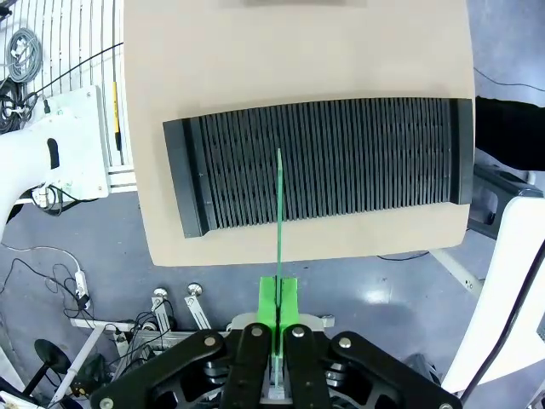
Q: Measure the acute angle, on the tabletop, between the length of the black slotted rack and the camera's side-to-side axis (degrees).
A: Around 7°
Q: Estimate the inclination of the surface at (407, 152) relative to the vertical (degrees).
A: Around 90°
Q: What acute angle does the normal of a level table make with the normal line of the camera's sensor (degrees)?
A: Around 17°
